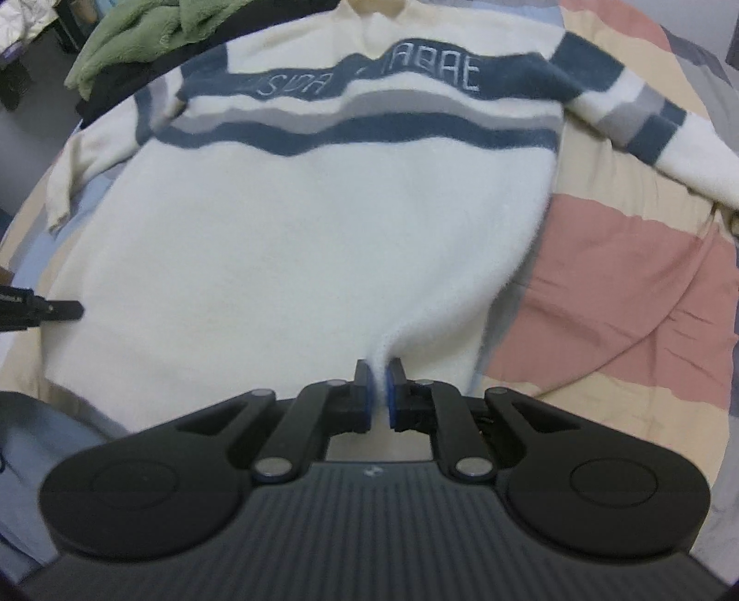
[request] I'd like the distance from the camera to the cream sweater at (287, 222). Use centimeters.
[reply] 25 cm
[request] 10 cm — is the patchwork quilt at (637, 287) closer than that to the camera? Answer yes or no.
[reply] no
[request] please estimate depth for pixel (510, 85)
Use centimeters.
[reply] 28 cm
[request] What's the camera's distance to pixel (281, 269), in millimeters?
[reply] 234 mm
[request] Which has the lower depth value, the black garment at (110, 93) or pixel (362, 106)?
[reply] pixel (362, 106)
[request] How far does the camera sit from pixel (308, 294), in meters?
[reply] 0.22 m
